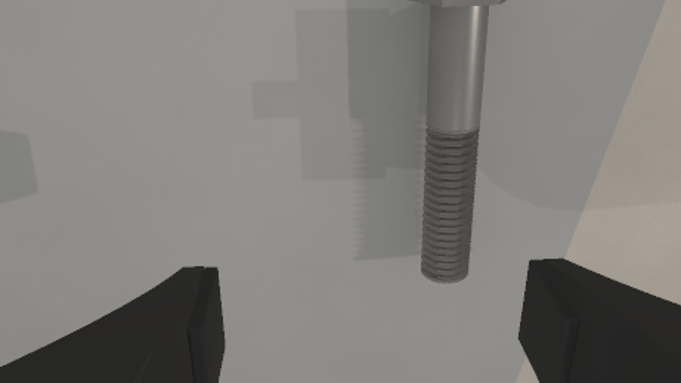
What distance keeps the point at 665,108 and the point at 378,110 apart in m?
0.091

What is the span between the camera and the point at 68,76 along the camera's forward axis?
184 millimetres

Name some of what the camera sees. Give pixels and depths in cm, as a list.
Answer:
- bolt (454, 87): 17.2 cm

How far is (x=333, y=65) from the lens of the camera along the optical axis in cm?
18.7

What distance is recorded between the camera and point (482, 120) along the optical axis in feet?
0.649

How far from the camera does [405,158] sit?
202 millimetres

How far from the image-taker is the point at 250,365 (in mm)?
235

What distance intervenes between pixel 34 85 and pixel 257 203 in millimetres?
75

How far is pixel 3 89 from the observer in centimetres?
18.5

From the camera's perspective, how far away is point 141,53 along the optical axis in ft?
0.599

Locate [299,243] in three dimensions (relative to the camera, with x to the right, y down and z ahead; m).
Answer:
(-0.014, 0.018, 0.213)

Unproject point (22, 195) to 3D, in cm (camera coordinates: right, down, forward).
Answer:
(-10.1, 0.1, 20.0)

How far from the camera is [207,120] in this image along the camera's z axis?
0.631 ft
